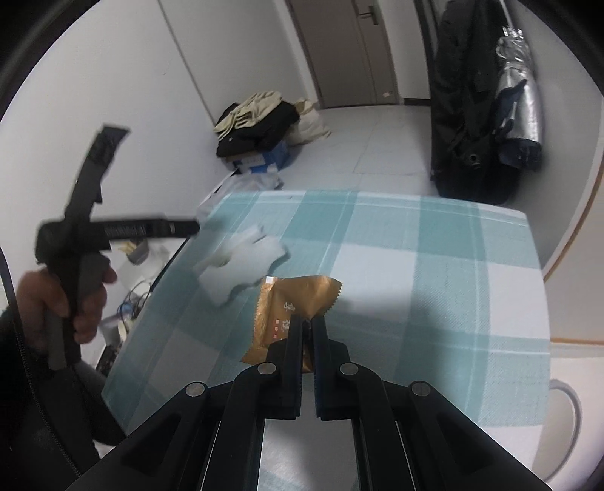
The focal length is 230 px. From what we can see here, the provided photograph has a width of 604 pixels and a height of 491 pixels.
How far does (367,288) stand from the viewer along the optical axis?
0.181m

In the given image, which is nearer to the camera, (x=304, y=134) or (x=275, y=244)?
(x=275, y=244)

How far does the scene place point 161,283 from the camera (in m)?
0.259

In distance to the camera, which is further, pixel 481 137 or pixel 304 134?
pixel 304 134

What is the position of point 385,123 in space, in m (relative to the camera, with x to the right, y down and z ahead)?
(0.543, -0.945, 1.338)

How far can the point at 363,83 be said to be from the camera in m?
1.570

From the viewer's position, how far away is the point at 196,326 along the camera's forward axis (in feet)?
0.671

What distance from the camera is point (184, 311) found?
0.221 m

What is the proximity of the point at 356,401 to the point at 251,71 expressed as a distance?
1.736 m

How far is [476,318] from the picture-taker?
0.441 feet

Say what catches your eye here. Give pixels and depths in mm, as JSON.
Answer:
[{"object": "crumpled white tissue", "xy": [242, 264], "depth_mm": 208}, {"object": "golden-brown snack wrapper", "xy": [291, 302], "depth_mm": 133}, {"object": "black bag", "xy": [468, 113], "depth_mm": 218}, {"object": "table", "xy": [433, 264], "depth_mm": 174}]

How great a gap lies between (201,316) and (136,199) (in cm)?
87.3

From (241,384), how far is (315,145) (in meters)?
1.494

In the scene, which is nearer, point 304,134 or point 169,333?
point 169,333

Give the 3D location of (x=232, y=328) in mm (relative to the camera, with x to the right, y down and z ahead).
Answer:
(-66, 61, 193)

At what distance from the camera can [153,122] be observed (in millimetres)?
721

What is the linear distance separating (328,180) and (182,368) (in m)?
0.980

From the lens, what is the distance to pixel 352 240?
0.218m
